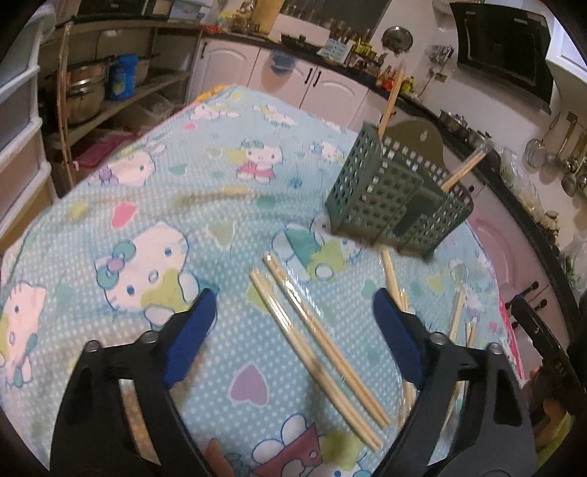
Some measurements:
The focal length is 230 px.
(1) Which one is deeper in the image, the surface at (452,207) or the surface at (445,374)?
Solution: The surface at (452,207) lies farther out.
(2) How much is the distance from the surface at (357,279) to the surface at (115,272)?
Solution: About 228 millimetres.
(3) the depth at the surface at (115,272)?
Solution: Depth: 136 millimetres.
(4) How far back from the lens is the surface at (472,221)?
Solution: About 573 millimetres.
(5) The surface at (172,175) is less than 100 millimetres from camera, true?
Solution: no
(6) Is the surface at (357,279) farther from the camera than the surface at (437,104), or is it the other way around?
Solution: Probably the surface at (437,104).
